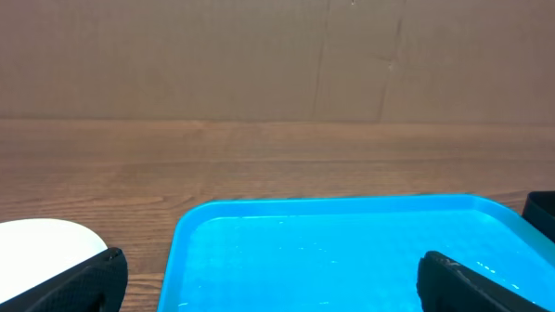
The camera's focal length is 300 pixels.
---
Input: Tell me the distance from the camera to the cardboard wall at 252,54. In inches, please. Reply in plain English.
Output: The depth of the cardboard wall at 252,54 is 21.6 inches.
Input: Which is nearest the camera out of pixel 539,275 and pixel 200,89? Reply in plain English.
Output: Between pixel 539,275 and pixel 200,89, the one more in the foreground is pixel 539,275.
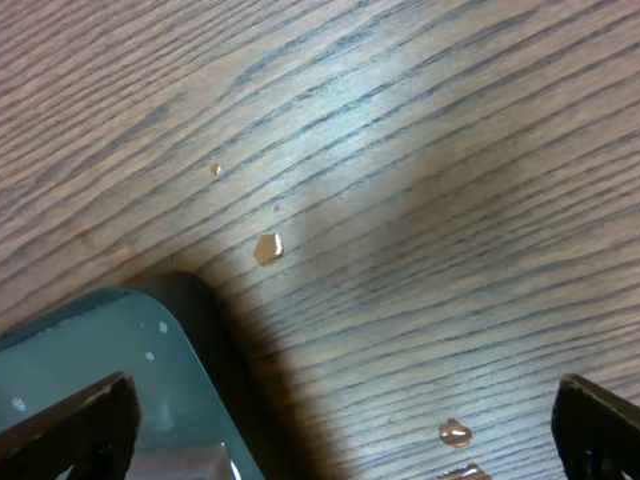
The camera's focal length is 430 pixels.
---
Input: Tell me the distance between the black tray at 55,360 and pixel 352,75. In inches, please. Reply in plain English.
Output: The distance separating the black tray at 55,360 and pixel 352,75 is roughly 7.8 inches.
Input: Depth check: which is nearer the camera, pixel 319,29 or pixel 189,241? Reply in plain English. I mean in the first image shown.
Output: Between pixel 319,29 and pixel 189,241, the lens is nearest to pixel 189,241.
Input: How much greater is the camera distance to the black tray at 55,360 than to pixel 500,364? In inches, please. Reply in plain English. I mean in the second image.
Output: The offset in depth of the black tray at 55,360 relative to pixel 500,364 is 1.3 inches.
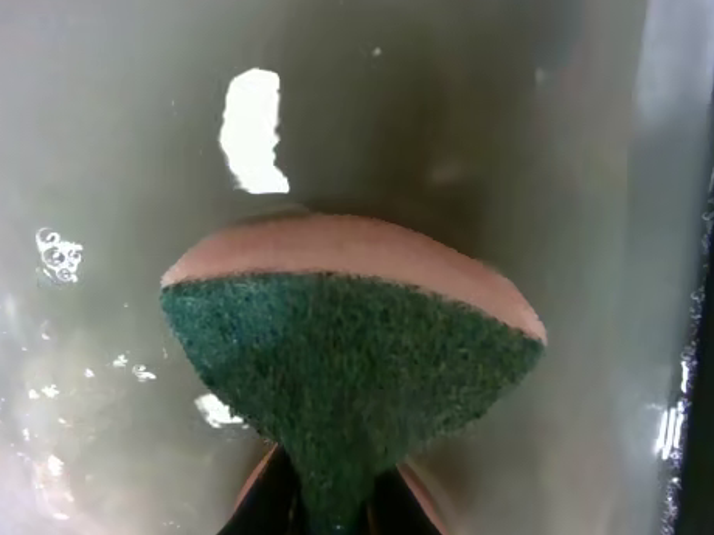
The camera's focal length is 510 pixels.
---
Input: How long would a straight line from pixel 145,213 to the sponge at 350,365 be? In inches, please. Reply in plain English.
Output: A string stretched from pixel 145,213 to the sponge at 350,365 would measure 2.0 inches.
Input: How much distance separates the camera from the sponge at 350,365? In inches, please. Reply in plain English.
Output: The distance from the camera to the sponge at 350,365 is 2.8 inches.
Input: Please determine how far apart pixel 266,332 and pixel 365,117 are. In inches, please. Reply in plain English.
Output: In the real scene, pixel 266,332 and pixel 365,117 are separated by 1.6 inches, point to point.
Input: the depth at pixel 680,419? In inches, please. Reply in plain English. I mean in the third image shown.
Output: The camera depth at pixel 680,419 is 4.2 inches.
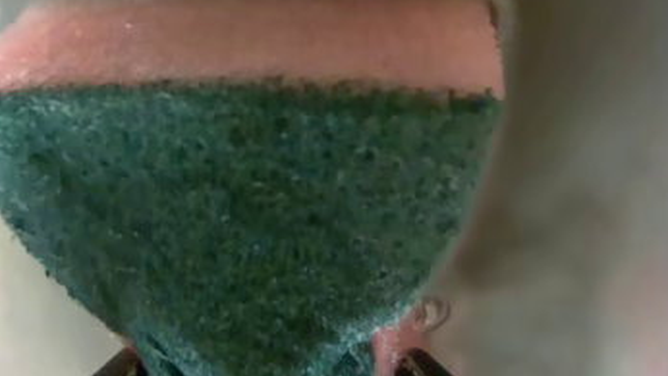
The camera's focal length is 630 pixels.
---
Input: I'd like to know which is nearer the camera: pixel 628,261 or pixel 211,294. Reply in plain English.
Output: Of pixel 211,294 and pixel 628,261, the one nearer the lens is pixel 211,294.
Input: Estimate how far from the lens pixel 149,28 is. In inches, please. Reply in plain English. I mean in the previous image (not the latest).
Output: The distance from the camera to pixel 149,28 is 3.2 inches.
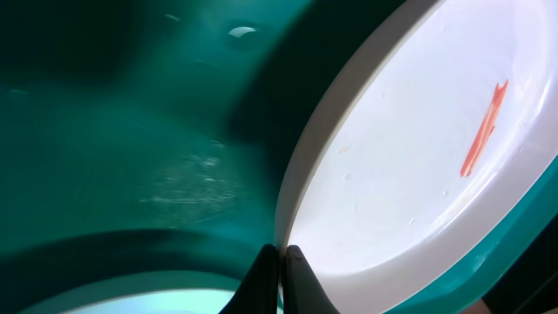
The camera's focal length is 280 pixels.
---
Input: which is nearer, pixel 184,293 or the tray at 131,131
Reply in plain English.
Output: Between pixel 184,293 and the tray at 131,131, the one that comes first in depth is the tray at 131,131.
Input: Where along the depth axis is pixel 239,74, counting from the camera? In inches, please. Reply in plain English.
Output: In camera coordinates, pixel 239,74 has a depth of 3.9 inches.
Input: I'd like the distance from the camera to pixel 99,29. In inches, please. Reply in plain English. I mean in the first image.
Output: Along the camera's viewing axis, pixel 99,29 is 19.3 inches out.
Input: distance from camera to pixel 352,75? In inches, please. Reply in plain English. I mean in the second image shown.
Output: The estimated depth of pixel 352,75 from the camera is 6.7 inches.
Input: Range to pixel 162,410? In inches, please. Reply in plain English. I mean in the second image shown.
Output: From the lens, pixel 162,410 is about 8.6 inches away.
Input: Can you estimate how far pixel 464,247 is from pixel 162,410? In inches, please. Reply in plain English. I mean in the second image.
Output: distance from pixel 162,410 to pixel 464,247 is roughly 6.5 inches
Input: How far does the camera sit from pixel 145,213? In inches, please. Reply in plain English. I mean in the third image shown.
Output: Pixel 145,213 is at a depth of 3.7 inches.
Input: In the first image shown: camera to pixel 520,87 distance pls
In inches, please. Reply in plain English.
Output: Pixel 520,87 has a depth from the camera of 26.6 inches.
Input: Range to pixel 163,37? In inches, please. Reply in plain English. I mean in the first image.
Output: Pixel 163,37 appears at a camera distance of 20.2 inches.
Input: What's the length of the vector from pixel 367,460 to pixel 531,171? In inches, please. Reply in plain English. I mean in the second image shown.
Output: The 3D distance between pixel 367,460 and pixel 531,171 comes to 6.1 inches.
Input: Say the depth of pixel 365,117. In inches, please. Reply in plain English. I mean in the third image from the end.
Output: The range from the camera to pixel 365,117 is 3.4 inches.
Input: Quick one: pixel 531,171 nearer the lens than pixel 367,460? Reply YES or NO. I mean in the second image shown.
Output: YES.
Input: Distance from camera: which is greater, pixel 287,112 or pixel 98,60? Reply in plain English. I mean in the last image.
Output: Between pixel 287,112 and pixel 98,60, the greater distance from the camera belongs to pixel 287,112.
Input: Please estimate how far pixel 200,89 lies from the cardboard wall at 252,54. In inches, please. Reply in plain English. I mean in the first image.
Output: Measured in 3D, the distance from pixel 200,89 to the cardboard wall at 252,54 is 4.6 inches.
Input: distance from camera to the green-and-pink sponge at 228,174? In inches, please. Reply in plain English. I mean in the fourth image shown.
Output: Relative to the camera, the green-and-pink sponge at 228,174 sits at a depth of 2.5 inches.
